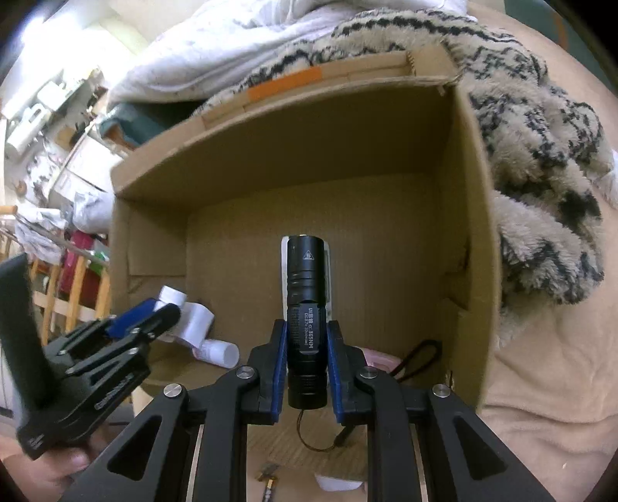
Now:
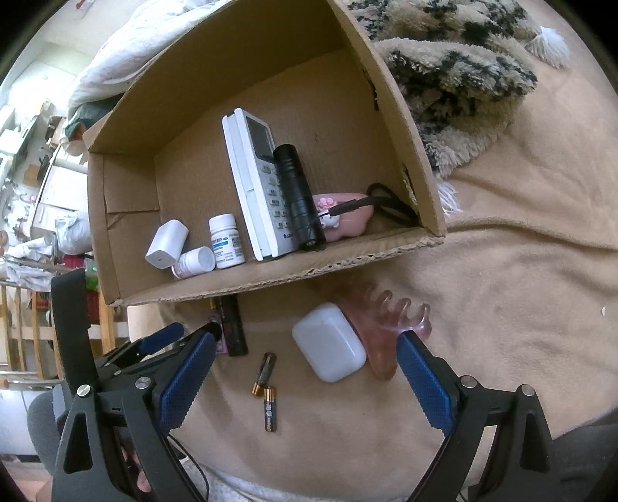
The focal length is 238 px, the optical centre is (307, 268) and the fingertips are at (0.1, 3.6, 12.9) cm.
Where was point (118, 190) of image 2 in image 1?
[144, 249]
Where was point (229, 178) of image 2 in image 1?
[272, 287]
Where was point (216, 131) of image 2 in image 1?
[267, 223]
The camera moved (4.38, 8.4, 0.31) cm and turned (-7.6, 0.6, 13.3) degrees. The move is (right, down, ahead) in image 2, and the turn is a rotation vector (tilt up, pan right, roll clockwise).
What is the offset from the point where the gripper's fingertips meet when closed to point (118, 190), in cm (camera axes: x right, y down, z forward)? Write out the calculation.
Same point in image 1: (144, 249)
Lens distortion: too large to triangulate
Depth ≈ 20.2 cm
Right of the camera ≈ -22.1 cm
Down from the camera ≈ -9.1 cm
Offset = (right, down, depth) − fingertips = (-22.1, -9.1, 20.2) − (0.1, 3.6, 12.9) = (-22.2, -12.7, 7.3) cm
If I closed now, would that point be between the fingertips? no
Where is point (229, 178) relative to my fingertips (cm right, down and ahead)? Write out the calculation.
Same point in image 1: (272, 287)
Lens distortion: too large to triangulate
Depth ≈ 21.3 cm
Right of the camera ≈ -7.6 cm
Down from the camera ≈ -8.8 cm
Offset = (right, down, depth) − fingertips = (-7.6, -8.8, 21.3) − (0.1, 3.6, 12.9) = (-7.7, -12.4, 8.4) cm
If I closed now, would that point be between the fingertips? no
